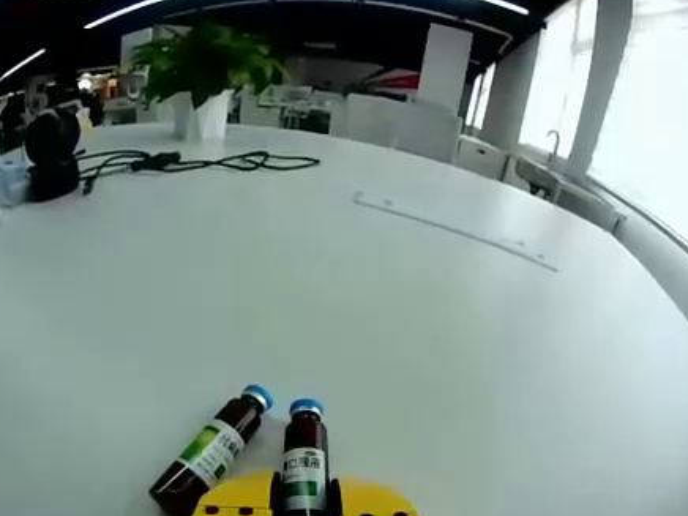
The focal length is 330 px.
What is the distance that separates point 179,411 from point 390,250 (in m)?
0.24

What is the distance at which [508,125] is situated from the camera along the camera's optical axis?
3.85 metres

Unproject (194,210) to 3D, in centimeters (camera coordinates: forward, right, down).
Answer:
(34.2, -16.3, -5.7)

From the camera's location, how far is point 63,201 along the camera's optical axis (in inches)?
13.53

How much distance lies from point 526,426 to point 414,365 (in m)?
0.08

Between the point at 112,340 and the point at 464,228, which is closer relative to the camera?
the point at 112,340

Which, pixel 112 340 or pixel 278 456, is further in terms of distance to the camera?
pixel 112 340

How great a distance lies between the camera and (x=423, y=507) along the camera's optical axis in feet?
0.36

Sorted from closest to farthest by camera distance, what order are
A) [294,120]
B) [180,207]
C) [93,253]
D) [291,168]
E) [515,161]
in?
[93,253], [180,207], [291,168], [515,161], [294,120]

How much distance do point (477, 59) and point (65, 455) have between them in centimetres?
610.4

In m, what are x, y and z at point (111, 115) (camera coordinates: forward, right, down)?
(3.330, -2.953, -2.045)

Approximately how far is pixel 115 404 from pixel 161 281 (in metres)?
0.11

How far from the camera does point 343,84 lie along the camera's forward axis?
5169mm

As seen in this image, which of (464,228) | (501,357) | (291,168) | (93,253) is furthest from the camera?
(291,168)

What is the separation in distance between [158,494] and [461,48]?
5.72m

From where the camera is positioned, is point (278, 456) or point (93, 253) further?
point (93, 253)

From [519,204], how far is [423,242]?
0.48 metres

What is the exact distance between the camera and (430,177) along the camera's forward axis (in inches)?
26.76

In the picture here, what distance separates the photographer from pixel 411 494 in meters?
0.12

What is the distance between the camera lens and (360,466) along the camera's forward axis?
0.13m

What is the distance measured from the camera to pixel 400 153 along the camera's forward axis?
0.89 metres

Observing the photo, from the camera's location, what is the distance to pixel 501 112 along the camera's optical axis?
13.607 feet

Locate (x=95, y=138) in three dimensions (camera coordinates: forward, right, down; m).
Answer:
(0.825, -0.792, -0.441)
